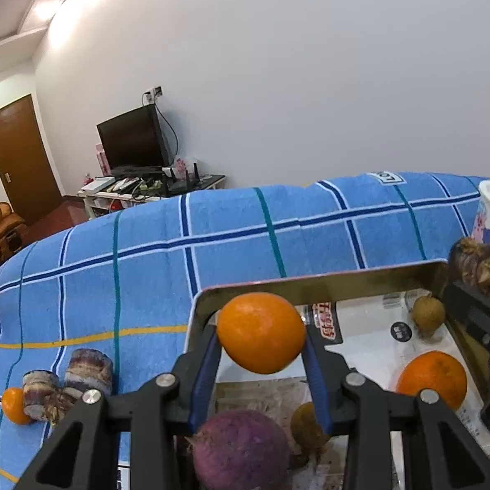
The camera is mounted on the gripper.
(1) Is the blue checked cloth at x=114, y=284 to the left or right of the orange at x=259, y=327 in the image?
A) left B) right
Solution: A
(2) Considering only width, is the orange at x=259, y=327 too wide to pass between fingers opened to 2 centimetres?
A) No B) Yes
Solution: B
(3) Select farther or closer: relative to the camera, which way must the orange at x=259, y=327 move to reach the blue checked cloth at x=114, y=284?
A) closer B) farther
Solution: B
